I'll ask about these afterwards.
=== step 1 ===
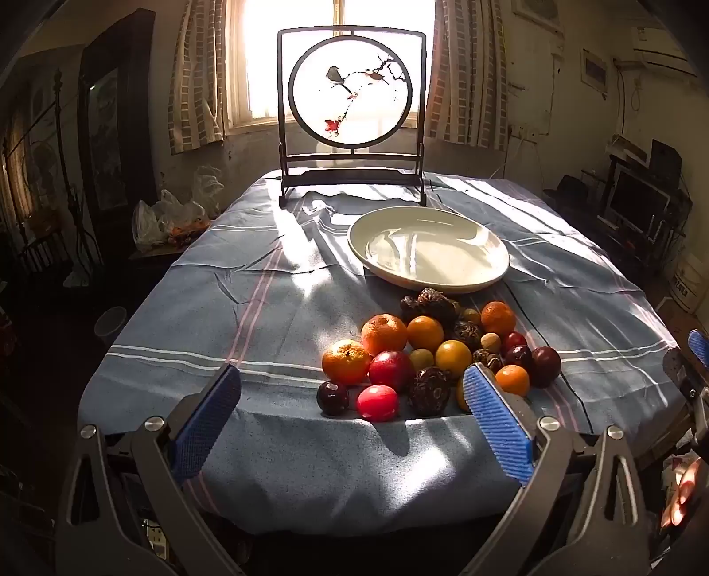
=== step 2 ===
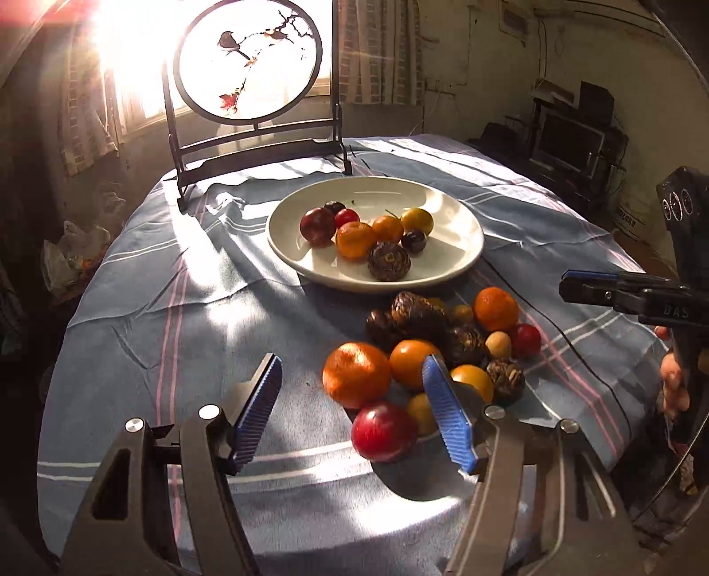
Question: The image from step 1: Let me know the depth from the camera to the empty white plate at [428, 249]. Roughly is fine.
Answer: Around 43 centimetres.

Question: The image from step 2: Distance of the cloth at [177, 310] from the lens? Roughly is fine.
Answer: Around 24 centimetres.

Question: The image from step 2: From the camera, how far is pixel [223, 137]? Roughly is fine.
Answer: Around 44 centimetres.

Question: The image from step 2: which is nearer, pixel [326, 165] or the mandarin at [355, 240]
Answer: The mandarin at [355, 240].

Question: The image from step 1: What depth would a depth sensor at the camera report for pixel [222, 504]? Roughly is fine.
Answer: Around 14 centimetres.

